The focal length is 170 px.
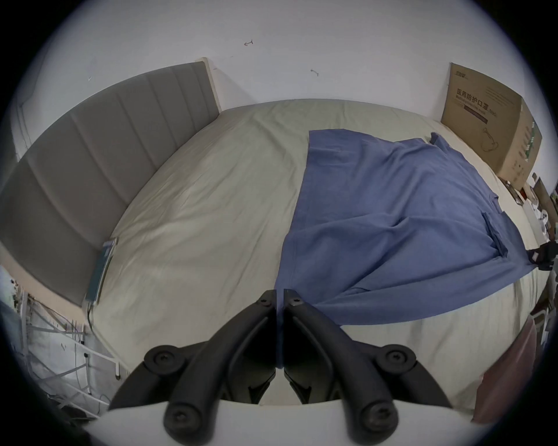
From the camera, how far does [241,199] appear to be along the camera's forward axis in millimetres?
281

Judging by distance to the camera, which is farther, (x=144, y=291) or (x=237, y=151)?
(x=237, y=151)

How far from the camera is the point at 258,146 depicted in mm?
399

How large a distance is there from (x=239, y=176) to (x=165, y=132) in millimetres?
426

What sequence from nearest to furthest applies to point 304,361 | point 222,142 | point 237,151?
point 304,361 → point 237,151 → point 222,142

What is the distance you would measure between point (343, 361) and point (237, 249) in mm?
195

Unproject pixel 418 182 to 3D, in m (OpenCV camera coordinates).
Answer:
(0.274, -0.081, 0.245)

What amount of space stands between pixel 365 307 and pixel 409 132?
0.643 m

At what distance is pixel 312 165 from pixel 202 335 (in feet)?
1.114

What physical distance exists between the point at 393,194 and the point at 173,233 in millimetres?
392

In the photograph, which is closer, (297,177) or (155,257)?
(155,257)

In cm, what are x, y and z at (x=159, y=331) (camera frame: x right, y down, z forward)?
(-15.9, 14.4, 15.1)

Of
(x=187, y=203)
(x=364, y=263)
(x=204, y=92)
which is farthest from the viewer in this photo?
(x=204, y=92)

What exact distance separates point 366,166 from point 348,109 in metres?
0.516

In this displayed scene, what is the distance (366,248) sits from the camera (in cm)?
19.1

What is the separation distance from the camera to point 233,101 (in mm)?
806

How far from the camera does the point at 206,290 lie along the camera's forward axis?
187mm

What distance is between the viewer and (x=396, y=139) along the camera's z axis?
382mm

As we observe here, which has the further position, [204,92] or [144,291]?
[204,92]

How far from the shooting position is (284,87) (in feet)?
2.392

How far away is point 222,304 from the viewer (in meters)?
0.174

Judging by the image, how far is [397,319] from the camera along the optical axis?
133 mm

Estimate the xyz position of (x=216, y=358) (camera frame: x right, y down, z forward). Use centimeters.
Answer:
(-2.3, 4.9, 4.4)
